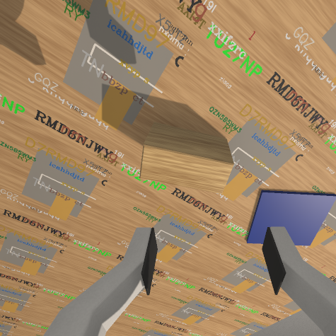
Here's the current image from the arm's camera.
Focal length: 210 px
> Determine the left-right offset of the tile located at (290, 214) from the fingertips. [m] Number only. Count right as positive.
+0.121
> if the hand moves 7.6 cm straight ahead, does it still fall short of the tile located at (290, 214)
yes
